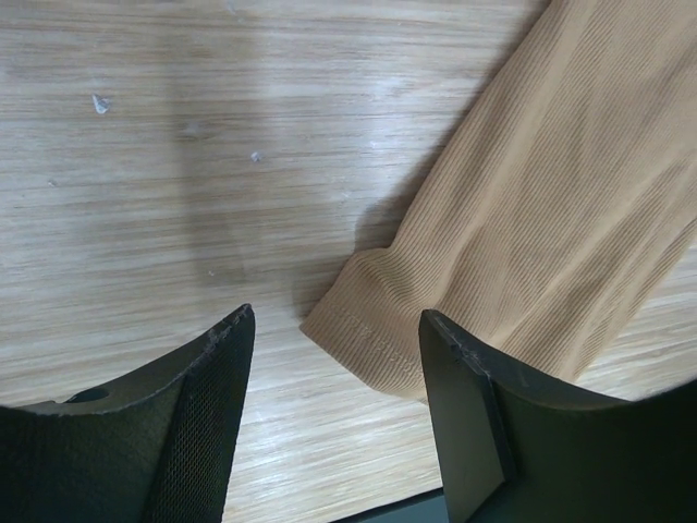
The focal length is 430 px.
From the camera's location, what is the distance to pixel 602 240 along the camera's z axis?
20.5 centimetres

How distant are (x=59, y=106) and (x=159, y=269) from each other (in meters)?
0.055

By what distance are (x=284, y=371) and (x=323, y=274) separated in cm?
4.6

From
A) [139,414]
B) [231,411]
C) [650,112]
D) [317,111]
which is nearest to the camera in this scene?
[139,414]

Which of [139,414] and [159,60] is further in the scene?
[159,60]

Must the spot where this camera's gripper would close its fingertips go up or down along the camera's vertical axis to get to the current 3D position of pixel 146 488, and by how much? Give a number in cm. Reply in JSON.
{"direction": "down", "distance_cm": 1.7}

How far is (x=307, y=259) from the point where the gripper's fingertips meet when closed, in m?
0.026

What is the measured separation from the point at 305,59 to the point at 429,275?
96 millimetres

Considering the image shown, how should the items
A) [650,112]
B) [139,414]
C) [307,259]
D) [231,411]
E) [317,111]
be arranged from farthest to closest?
[650,112] > [307,259] > [317,111] > [231,411] > [139,414]

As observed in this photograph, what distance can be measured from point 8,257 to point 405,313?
0.137 m

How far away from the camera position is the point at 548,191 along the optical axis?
0.602ft

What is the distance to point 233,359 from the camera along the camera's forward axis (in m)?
0.118

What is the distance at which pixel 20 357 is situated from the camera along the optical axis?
0.141 m

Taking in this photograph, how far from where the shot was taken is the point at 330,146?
5.72 inches

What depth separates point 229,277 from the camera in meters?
0.153

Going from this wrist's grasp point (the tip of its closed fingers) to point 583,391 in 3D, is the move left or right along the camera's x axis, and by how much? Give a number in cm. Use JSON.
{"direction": "right", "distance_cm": 4.6}

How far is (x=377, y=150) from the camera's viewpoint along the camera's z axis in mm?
152

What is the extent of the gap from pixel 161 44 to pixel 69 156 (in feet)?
0.137

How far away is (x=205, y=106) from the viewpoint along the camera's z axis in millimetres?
128

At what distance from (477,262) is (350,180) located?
0.071 meters

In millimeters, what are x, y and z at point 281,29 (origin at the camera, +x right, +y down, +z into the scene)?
(-20, -70, 126)

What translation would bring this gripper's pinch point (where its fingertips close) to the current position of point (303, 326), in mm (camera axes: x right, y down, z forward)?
(-14, 5, 12)

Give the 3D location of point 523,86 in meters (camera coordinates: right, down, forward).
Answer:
(0.065, -0.066, 0.158)

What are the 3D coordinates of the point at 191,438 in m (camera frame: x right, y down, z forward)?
(-0.032, 0.035, 0.085)

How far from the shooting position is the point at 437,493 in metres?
0.248

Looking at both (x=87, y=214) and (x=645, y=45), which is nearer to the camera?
(x=87, y=214)
